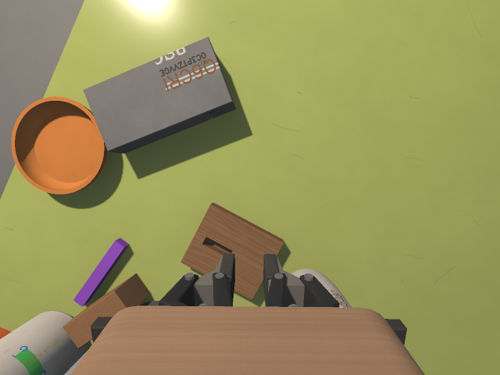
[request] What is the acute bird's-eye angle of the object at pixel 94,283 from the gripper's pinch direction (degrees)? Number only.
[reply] 54
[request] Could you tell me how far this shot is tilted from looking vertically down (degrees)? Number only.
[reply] 5
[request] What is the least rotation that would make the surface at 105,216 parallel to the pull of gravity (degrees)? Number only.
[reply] 90
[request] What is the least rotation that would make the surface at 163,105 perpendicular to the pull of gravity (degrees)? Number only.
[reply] 0
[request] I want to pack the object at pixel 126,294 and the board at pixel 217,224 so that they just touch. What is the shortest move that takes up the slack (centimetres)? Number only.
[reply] 5.9
